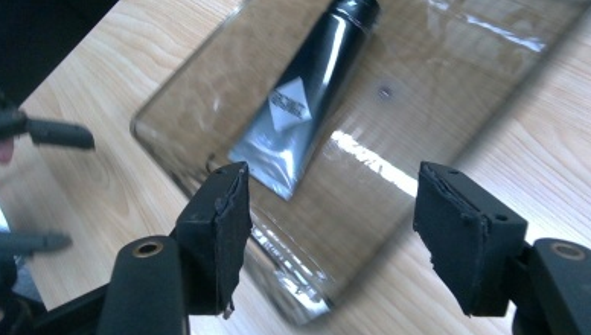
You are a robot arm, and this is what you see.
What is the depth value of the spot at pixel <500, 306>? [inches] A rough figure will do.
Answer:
3 inches
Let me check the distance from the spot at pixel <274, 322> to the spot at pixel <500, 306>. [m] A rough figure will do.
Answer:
0.16 metres
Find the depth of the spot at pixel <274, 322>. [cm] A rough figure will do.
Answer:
21 centimetres
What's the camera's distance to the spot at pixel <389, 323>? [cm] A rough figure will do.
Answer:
19 centimetres
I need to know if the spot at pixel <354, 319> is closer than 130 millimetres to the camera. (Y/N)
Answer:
N
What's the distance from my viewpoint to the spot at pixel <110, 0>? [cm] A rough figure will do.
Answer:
108 centimetres
